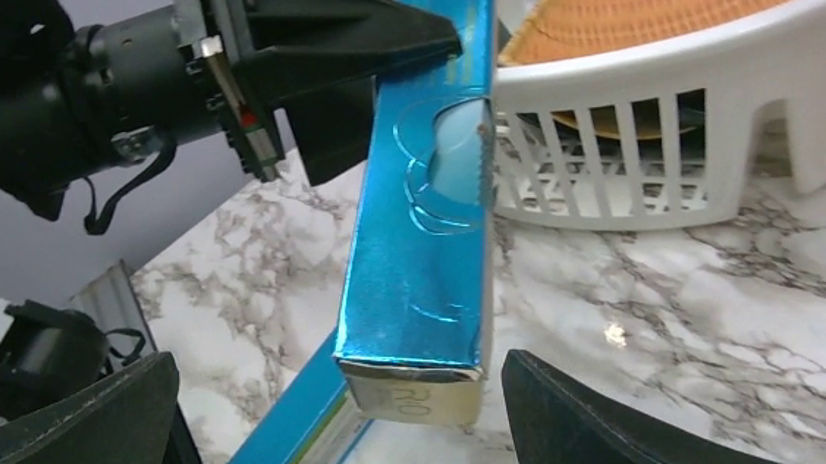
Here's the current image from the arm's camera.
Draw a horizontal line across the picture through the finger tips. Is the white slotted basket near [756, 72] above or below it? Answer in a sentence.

In the picture, the white slotted basket near [756, 72] is above the finger tips.

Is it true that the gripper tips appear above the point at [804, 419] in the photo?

Yes.

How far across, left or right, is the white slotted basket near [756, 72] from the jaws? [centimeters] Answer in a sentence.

The side-to-side move that centers the gripper on the white slotted basket near [756, 72] is 20.2 cm to the right.

